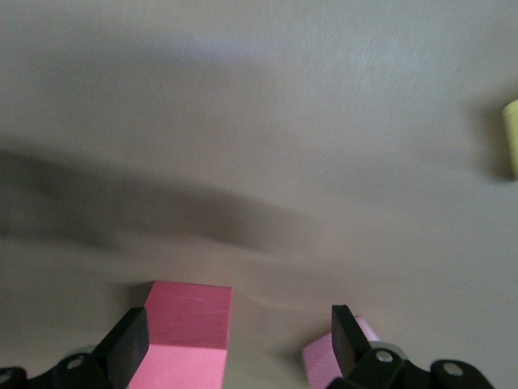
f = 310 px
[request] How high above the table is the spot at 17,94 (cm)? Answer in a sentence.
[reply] It's 0.0 cm up.
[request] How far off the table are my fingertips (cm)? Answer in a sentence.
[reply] I'd estimate 6.5 cm.
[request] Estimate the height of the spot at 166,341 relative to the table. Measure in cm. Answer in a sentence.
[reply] Its height is 5.3 cm.
